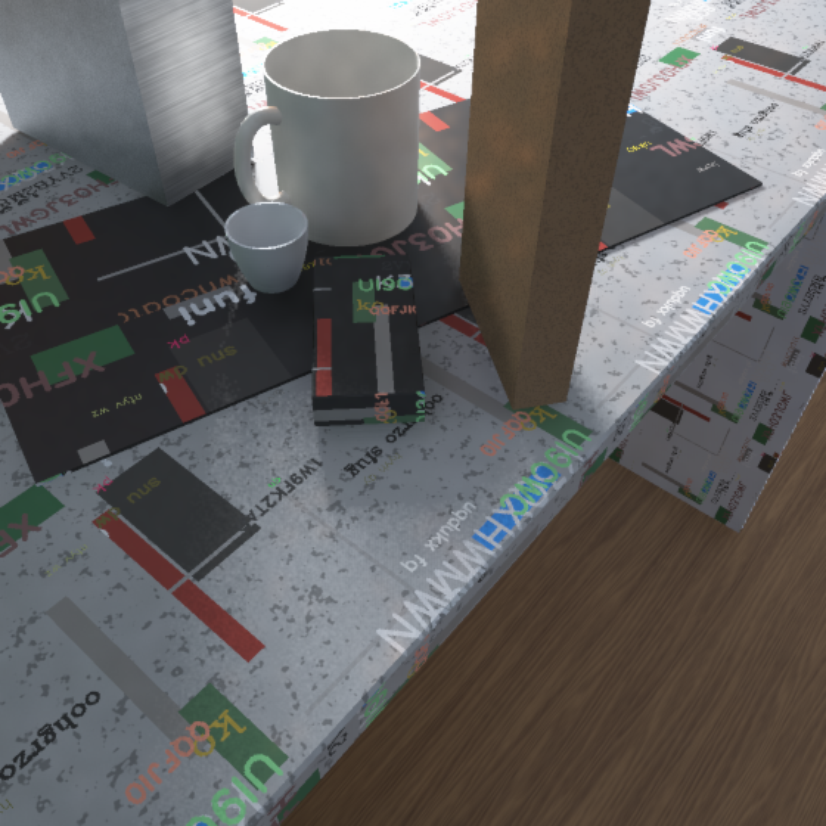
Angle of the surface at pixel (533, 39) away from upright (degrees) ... 0°
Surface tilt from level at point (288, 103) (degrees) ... 90°
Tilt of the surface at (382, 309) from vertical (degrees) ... 90°
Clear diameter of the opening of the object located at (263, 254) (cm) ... 4.4cm
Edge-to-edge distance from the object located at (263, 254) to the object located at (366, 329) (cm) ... 0.6cm
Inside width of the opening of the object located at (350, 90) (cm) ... 9.1cm
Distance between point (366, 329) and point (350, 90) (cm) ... 20.0cm
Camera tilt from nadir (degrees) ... 43°
